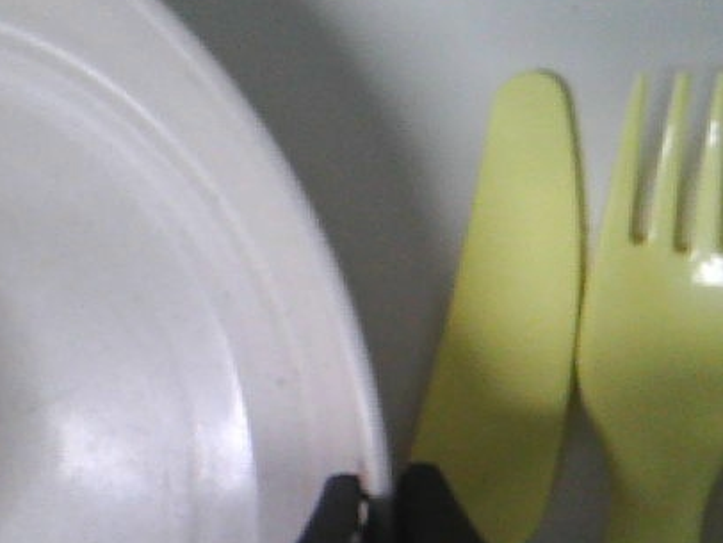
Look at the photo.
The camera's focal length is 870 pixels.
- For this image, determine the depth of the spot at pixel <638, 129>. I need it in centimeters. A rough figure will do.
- 13 centimeters
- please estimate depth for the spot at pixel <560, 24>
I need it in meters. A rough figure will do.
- 0.14 meters
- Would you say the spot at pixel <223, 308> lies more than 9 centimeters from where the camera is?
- Yes
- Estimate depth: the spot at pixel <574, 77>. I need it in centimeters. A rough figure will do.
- 14 centimeters
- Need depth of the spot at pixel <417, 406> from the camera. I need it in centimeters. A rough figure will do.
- 14 centimeters
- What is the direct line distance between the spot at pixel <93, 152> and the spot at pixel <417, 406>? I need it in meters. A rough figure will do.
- 0.07 meters
